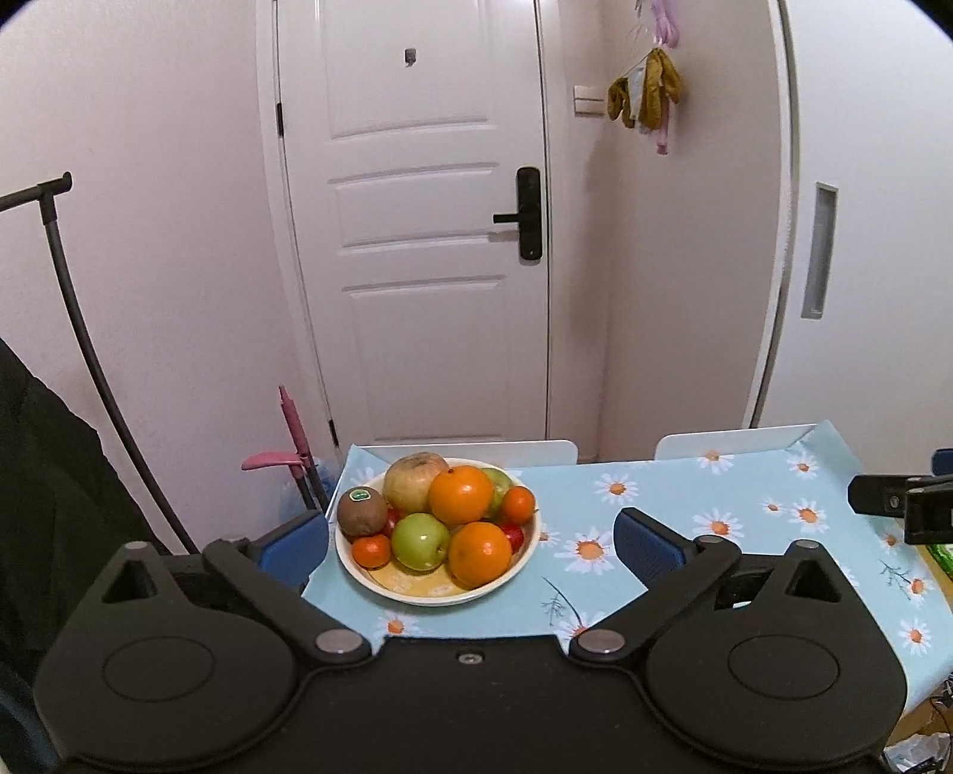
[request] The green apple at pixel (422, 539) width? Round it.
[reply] 5 centimeters, roughly.
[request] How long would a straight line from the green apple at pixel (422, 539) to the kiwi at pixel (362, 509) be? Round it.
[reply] 6 centimeters or so.
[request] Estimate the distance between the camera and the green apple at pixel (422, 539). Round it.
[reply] Close to 39 centimeters.
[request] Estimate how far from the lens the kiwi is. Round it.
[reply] 40 centimeters, roughly.
